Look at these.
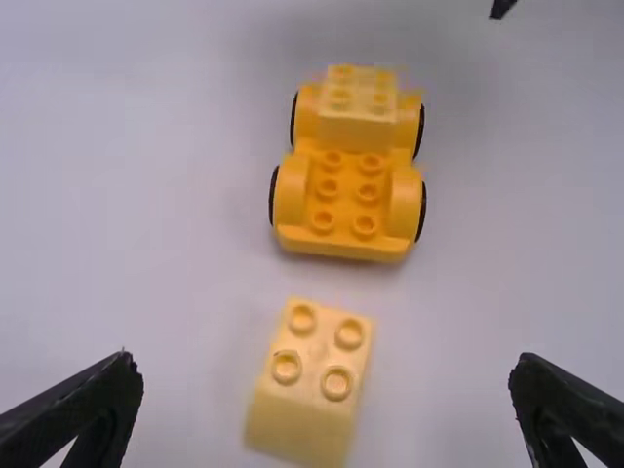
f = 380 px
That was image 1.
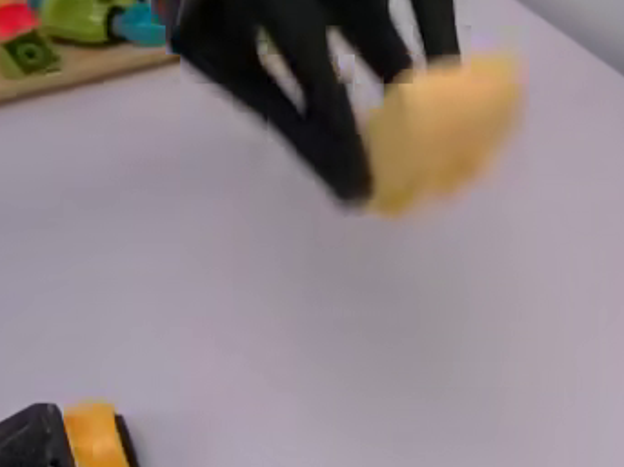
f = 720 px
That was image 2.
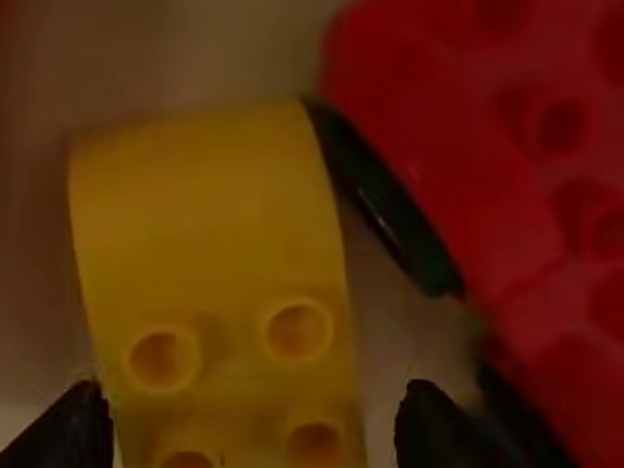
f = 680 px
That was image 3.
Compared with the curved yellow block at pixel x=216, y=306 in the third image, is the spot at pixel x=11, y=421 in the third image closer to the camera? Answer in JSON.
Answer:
{"estimate": false}
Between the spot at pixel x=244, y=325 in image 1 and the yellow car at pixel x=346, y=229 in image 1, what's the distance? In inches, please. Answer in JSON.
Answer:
{"estimate_in": 2.1}
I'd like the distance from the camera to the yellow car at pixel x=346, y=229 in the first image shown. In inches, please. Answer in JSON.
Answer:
{"estimate_in": 5.7}
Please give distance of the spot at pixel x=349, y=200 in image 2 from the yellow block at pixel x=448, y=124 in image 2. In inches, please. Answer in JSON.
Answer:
{"estimate_in": 1.5}
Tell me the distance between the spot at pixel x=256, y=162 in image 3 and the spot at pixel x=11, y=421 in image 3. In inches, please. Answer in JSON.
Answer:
{"estimate_in": 2.3}
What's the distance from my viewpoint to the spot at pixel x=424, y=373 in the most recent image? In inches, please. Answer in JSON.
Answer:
{"estimate_in": 4.7}
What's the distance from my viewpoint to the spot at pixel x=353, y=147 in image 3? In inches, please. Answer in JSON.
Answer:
{"estimate_in": 3.6}
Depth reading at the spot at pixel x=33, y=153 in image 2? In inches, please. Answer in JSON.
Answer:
{"estimate_in": 18.9}
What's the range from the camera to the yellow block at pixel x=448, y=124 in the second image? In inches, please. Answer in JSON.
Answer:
{"estimate_in": 6.3}
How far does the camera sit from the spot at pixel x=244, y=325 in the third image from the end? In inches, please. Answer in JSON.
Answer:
{"estimate_in": 5.7}
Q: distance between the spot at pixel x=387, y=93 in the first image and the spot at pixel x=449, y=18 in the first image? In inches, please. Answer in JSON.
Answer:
{"estimate_in": 6.0}
